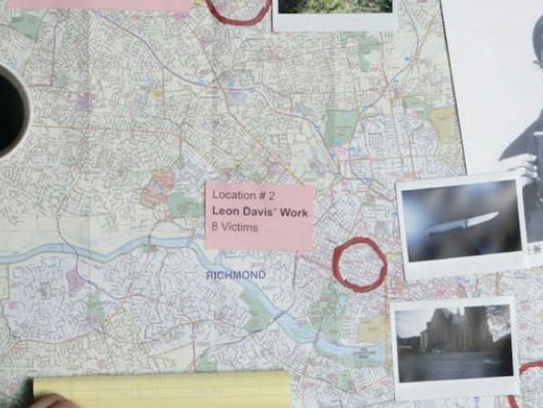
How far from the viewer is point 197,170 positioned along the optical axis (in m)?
0.91

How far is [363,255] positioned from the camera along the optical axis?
93cm

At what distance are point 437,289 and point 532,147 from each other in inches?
6.6

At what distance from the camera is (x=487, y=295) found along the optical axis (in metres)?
0.94

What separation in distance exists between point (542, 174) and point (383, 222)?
16 centimetres

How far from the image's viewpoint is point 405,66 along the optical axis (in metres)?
0.93

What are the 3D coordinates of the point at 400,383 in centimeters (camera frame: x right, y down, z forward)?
(13, 18, 93)

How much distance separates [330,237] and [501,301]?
18cm

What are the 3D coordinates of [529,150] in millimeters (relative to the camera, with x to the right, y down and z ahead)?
(251, -53, 936)

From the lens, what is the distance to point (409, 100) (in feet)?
3.04

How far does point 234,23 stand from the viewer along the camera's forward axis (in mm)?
918

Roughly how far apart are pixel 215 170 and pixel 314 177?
0.32 ft

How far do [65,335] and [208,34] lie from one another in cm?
32

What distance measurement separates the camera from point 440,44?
930 millimetres

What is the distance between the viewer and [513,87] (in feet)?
3.07

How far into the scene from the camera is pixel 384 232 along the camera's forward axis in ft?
3.05

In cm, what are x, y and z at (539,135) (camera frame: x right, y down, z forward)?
(26, -7, 94)

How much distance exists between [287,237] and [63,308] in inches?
9.0
